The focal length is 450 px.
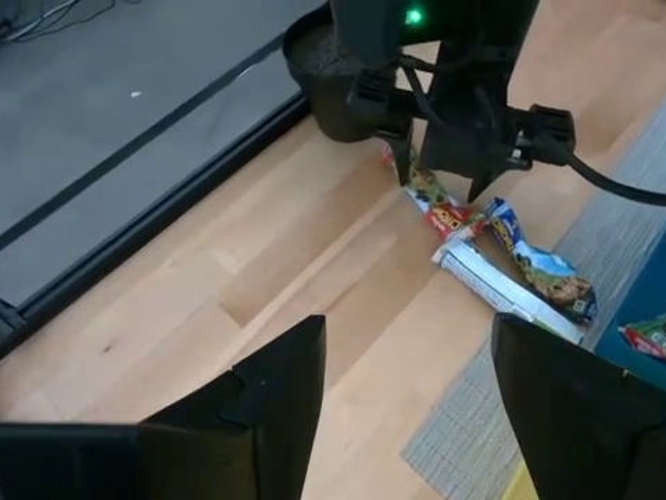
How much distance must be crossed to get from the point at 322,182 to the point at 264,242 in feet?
0.306

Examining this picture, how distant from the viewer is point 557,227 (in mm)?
429

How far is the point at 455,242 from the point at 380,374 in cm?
13.7

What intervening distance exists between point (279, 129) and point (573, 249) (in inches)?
13.39

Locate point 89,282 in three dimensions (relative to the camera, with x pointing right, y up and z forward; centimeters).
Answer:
(-23.1, -3.1, 43.5)

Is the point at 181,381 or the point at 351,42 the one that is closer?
the point at 351,42

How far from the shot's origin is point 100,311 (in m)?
0.423

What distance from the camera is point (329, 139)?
0.520m

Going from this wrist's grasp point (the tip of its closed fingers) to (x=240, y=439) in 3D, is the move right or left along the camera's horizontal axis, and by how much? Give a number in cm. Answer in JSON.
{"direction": "left", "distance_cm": 2.6}

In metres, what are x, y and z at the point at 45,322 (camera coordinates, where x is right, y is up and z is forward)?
(-0.263, -0.067, 0.418)

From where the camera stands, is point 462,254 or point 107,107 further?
point 107,107

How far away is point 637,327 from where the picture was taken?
0.340 m

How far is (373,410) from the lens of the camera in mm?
353

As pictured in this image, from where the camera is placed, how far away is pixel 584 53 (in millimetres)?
554

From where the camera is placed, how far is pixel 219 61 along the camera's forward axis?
251.9 centimetres

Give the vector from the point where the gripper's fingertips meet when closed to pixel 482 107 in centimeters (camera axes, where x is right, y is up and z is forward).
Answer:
(9.0, 12.1, 20.4)

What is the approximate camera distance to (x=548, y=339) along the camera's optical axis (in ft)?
0.276

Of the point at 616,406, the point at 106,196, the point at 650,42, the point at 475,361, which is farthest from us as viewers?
the point at 106,196

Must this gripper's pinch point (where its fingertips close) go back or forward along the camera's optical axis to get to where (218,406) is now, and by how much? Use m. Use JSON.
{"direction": "back", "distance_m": 0.047}

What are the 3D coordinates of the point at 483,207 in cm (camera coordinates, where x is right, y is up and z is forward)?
(15.2, 4.3, 44.6)

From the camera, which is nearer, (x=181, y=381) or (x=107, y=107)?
(x=181, y=381)

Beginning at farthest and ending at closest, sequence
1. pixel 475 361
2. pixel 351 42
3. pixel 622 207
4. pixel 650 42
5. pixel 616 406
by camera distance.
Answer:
pixel 650 42
pixel 622 207
pixel 475 361
pixel 351 42
pixel 616 406

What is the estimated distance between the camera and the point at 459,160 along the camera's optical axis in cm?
32.3

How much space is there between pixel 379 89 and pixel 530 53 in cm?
31.8

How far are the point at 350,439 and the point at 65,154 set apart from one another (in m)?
2.388

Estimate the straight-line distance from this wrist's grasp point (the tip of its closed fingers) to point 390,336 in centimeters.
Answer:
28.4

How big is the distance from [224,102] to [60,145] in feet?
2.734
